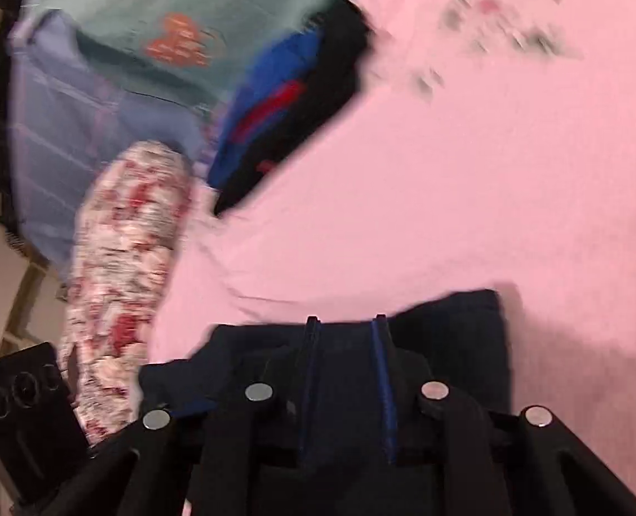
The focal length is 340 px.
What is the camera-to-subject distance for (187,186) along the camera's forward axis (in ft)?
2.348

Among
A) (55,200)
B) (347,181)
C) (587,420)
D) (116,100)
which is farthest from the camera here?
(55,200)

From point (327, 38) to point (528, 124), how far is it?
286mm

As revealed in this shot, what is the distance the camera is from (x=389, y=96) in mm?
288

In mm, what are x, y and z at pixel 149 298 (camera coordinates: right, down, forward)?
(-323, 80, 594)

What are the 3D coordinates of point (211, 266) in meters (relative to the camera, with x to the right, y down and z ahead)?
(-0.149, 0.012, 0.463)

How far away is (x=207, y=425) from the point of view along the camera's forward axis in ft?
0.222

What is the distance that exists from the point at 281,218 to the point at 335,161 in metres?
0.083

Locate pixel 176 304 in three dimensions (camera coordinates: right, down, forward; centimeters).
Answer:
(-23.7, 8.0, 53.5)

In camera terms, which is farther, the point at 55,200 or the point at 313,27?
the point at 55,200

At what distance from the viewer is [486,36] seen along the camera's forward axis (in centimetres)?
21.6

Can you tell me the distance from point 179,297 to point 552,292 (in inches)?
20.92

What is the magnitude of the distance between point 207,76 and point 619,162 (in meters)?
0.739

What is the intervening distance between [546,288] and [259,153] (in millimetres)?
358

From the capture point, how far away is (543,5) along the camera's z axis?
0.568 feet

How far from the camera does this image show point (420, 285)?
0.613 ft

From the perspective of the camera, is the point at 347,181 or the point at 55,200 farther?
the point at 55,200

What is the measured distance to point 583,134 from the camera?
0.133m

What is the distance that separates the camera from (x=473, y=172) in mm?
187

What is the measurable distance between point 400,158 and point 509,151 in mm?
92

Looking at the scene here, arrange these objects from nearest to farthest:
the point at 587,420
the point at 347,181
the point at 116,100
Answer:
1. the point at 587,420
2. the point at 347,181
3. the point at 116,100

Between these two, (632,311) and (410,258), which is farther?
(410,258)

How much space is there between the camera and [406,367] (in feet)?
0.300
